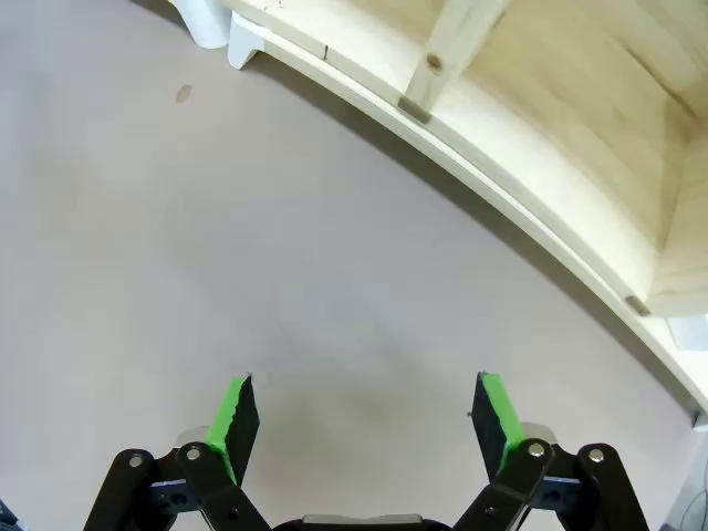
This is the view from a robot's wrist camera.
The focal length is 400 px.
Give me the depth of the spot at (x=641, y=288).
(A) 428 mm (B) 1655 mm (C) 841 mm (D) 217 mm
Answer:
(D) 217 mm
Tell me the distance from the viewpoint to the spot at (x=229, y=375).
(A) 464 mm (B) 239 mm
Answer:
(B) 239 mm
What is the distance between the spot at (x=527, y=389) and the spot at (x=141, y=69), measured point to point?
(A) 387 mm (B) 252 mm (C) 593 mm
Answer:
(A) 387 mm
camera to the spot at (x=458, y=443) distance pls
(A) 251 mm (B) 141 mm
Answer:
(A) 251 mm
